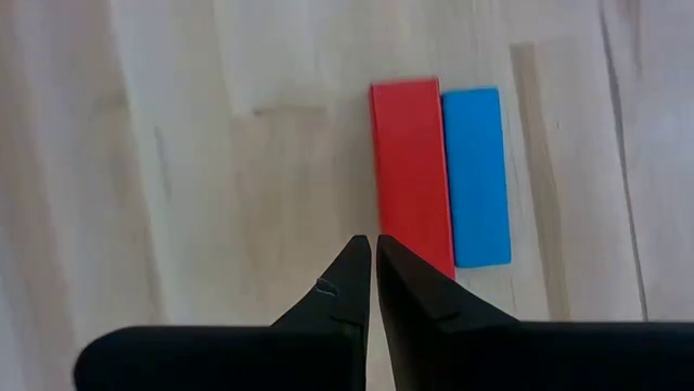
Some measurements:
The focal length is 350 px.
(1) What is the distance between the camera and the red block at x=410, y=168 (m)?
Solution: 0.14
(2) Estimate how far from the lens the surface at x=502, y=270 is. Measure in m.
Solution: 0.16
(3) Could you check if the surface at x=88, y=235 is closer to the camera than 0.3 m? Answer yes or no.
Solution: yes
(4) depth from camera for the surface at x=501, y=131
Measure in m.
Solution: 0.14
